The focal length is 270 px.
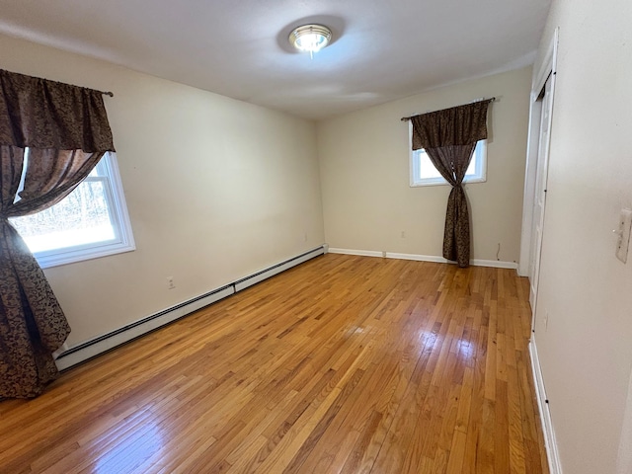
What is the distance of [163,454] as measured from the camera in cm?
136

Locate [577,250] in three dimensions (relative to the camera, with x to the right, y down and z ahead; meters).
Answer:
(1.06, 0.05, 1.08)

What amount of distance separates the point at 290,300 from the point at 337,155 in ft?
9.20

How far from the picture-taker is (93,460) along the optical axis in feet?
4.49

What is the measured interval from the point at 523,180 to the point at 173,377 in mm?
4212

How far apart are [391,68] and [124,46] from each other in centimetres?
245

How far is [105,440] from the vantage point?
148cm

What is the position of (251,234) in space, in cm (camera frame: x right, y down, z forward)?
(-89, -3, 367)

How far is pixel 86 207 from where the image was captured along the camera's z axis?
2297 millimetres

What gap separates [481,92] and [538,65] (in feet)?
2.77

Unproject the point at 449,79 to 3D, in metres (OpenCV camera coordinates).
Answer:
(1.66, -1.95, 3.29)

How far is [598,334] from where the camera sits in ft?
2.63

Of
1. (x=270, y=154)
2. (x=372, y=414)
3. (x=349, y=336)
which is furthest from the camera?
(x=270, y=154)

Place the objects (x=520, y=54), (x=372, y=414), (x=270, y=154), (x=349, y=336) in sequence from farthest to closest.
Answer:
(x=270, y=154) → (x=520, y=54) → (x=349, y=336) → (x=372, y=414)

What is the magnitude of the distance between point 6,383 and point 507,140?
519cm

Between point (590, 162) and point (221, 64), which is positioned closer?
point (590, 162)

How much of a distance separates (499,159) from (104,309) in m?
4.62

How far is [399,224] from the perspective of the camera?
4340 millimetres

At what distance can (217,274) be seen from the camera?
3.24 metres

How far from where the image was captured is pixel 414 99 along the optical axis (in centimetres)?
380

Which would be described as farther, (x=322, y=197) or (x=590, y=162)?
(x=322, y=197)

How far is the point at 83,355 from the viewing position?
86.7 inches

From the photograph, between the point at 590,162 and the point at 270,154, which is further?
the point at 270,154
